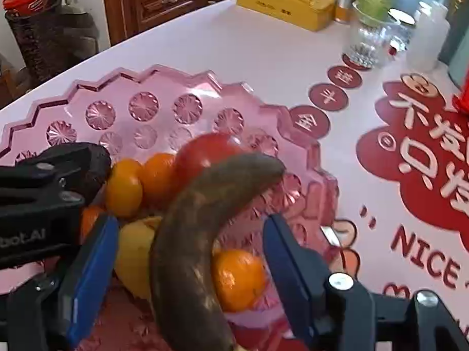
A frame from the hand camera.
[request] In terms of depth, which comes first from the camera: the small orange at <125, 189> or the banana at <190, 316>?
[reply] The banana
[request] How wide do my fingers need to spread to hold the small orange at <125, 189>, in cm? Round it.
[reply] ~3 cm
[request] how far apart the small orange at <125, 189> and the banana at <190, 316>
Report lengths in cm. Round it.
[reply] ~12 cm
